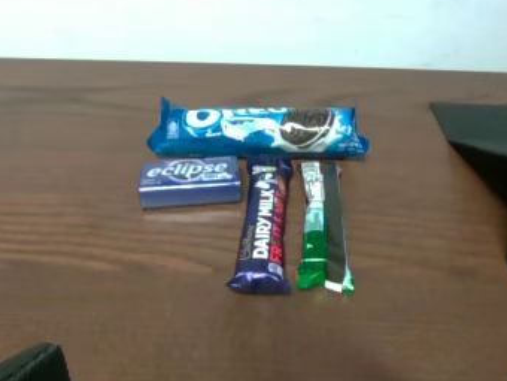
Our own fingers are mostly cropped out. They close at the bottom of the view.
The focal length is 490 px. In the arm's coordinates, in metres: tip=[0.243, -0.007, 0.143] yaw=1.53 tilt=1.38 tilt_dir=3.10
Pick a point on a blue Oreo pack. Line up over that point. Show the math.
Blue Oreo pack: pixel (288, 132)
Spot straight below the gripper: below the image
Gap right in the image ≈ 0.005 m
Gap up in the image ≈ 0.305 m
Image right, in the arm's axes = (cos(yaw), sin(yaw)) = (cos(1.53), sin(1.53)) = (0.041, 0.999)
Image up, in the arm's axes = (-sin(yaw), cos(yaw)) = (-0.999, 0.041)
Move = gap right × image right + gap up × image up = 0.005 × (0.041, 0.999) + 0.305 × (-0.999, 0.041) = (-0.304, 0.018) m
New position = tip + move = (0.243, -0.007) + (-0.304, 0.018) = (-0.061, 0.011) m
Distance to move = √((-0.304)² + 0.018²) = 0.305 m
Already lined up (within 0.02 m)? 0.305 ≥ 0.02, so no
